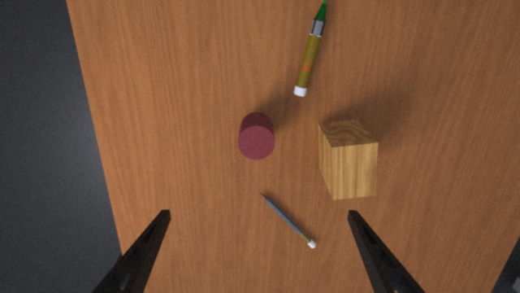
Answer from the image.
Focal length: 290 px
In the photo, the pencil @ <288, 220> is found to the right of the gripper.
I can touch the marker @ <311, 50> with my fingertips by moving 4.9 cm to the right, 6.9 cm up and 15.2 cm forward.
The remaining forward travel before the fingers are even with the block is 9.7 cm.
Getting the TCP in line with the surface at <353, 241> takes 12.5 cm to the right and 17.6 cm down.
The cylinder lies roughly 11.8 cm from the fingertips.
From the end effector fingertips to the surface at <307, 42> it is 18.0 cm.
